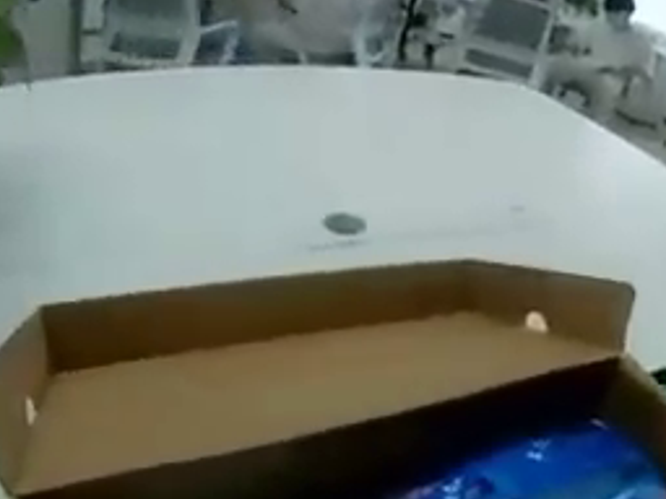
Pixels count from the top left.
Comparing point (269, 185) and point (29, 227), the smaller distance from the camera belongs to point (29, 227).
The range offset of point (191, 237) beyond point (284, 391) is 8.6 inches.
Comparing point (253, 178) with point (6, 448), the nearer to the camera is point (6, 448).
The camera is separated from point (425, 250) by 19.4 inches.
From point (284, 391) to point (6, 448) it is 5.1 inches.
